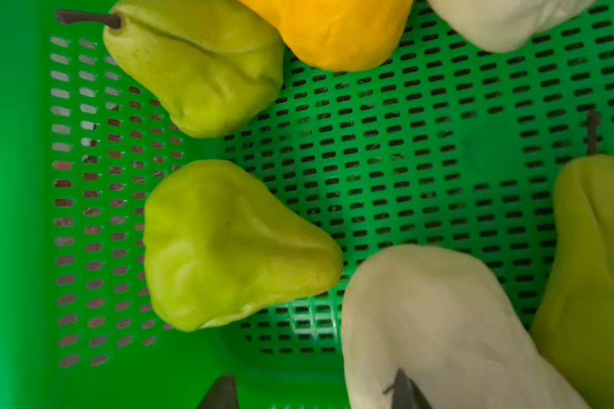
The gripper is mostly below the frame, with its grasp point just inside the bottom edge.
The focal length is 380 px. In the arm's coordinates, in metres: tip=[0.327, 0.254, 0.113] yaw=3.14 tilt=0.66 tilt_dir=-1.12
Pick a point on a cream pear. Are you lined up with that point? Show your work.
Cream pear: at (465, 339)
Spot straight below the gripper: (347, 347)
Gap right in the image: about 0.038 m
Gap up in the image: about 0.008 m
Image right, in the arm's axes = (cos(yaw), sin(yaw)) = (cos(3.14), sin(3.14)) = (-1.000, 0.002)
Image up, in the arm's axes = (-sin(yaw), cos(yaw)) = (-0.002, -1.000)
Move = gap right * image right + gap up * image up = 0.038 * (-1.000, 0.002) + 0.008 * (-0.002, -1.000) = (-0.038, -0.008) m
Target = tip + move = (0.327, 0.254) + (-0.038, -0.008) = (0.289, 0.246) m
Length of the move = sqrt((-0.038)^2 + (-0.008)^2) = 0.039 m
Lined up (within 0.02 m)? 0.039 >= 0.02, so no
